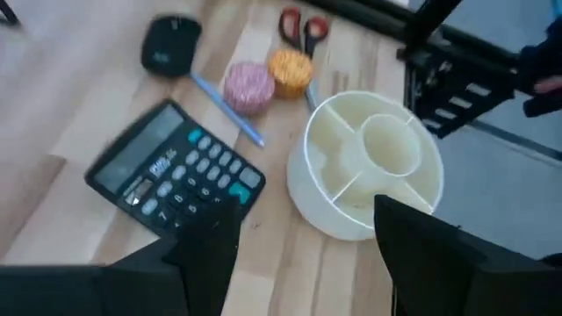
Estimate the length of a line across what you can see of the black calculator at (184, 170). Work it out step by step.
Physical size ~ 11.9 cm
Endpoints: (141, 224), (214, 135)
Apparent size = sqrt((214 - 141)**2 + (224 - 135)**2) = 115 px
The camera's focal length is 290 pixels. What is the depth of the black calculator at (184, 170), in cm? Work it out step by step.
Distance from the camera = focal length * physical size / apparent size = 290 * 11.9 / 115 = 30.0 cm
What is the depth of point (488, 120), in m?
1.762
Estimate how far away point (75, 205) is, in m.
0.290
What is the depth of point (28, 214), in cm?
27.5
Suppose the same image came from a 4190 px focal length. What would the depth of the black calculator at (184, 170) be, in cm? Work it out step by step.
Distance from the camera = focal length * physical size / apparent size = 4190 * 11.9 / 115 = 433.6 cm
